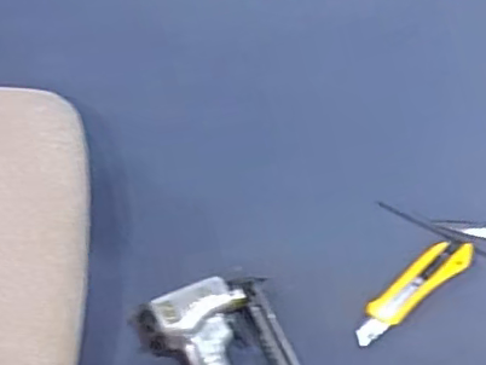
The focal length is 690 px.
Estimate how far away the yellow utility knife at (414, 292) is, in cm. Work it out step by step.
Edges: (356, 339), (472, 243)
True span parallel to the image plane ≈ 16.4 cm
Span in pixels = √((472 − 356)² + (339 − 243)²) = 151 px
Depth = focal length × true span ÷ span in pixels = 690 × 16.4 ÷ 151 = 74.9 cm
